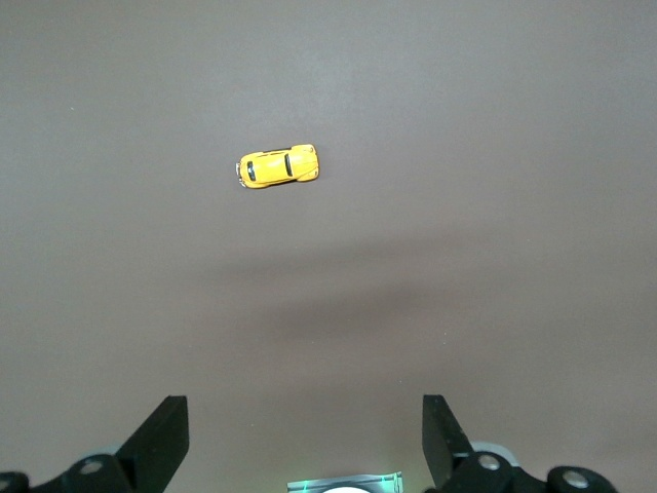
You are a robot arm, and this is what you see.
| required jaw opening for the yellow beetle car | 4.2 centimeters |
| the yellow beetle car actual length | 11.0 centimeters |
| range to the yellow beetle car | 51.7 centimeters |
